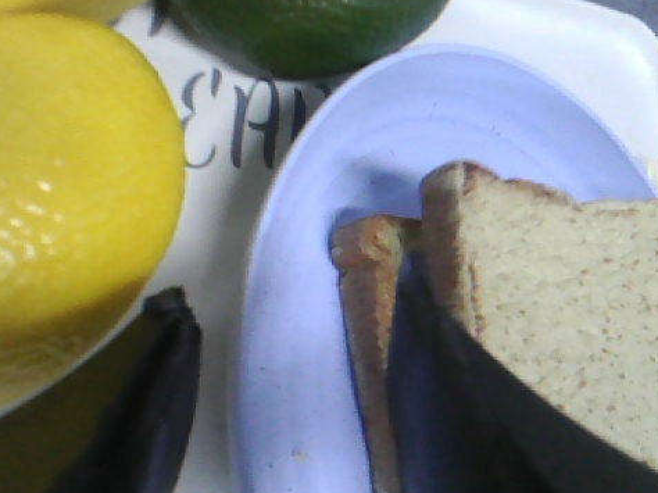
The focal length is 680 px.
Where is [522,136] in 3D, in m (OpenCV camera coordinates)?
(0.078, -0.044, 0.273)

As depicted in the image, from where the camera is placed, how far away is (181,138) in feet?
0.46

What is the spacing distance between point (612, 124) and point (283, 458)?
25.0 centimetres

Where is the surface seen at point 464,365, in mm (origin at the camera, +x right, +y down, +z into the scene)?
(19, 16, 97)

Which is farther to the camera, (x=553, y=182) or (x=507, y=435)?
(x=553, y=182)

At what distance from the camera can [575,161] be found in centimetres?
27.8

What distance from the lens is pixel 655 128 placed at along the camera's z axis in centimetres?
36.7

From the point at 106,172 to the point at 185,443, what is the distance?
50 millimetres

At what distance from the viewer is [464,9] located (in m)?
0.28

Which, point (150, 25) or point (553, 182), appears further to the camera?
point (553, 182)

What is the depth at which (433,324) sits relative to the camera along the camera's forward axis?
11.2cm

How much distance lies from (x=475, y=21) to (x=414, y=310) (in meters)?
0.20

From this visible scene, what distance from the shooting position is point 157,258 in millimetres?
141

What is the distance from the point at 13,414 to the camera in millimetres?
80

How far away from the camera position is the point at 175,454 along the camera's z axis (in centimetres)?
11.2

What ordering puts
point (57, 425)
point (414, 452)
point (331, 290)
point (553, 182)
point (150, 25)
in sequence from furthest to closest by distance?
point (553, 182)
point (331, 290)
point (150, 25)
point (414, 452)
point (57, 425)

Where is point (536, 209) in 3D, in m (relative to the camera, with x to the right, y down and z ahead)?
(0.058, -0.011, 0.193)

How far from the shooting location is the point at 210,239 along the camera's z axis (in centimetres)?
19.0

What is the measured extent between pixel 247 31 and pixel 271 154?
0.140ft

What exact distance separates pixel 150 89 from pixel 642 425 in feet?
0.51

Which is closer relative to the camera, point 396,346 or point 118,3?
point 396,346

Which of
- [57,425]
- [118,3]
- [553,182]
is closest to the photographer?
[57,425]
